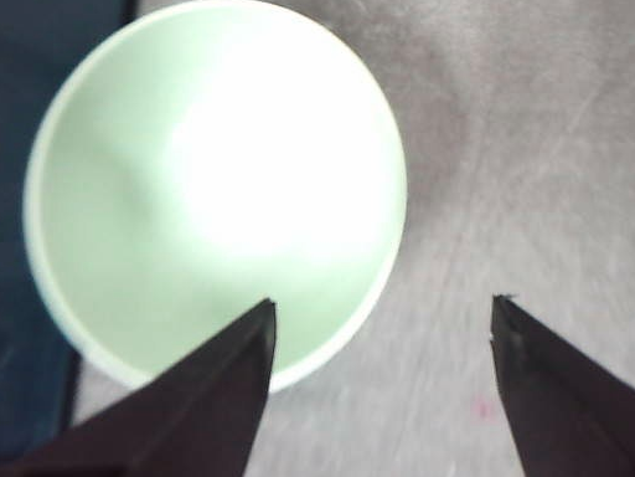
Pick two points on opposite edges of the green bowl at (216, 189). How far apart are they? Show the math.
Actual size ≈ 14.1 cm
Edge pixels: (25, 191), (406, 198)
Size in pixels = √((406 - 25)² + (198 - 191)²) = 381 px
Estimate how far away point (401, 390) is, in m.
0.231
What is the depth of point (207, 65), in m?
0.237
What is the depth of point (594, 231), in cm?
22.6
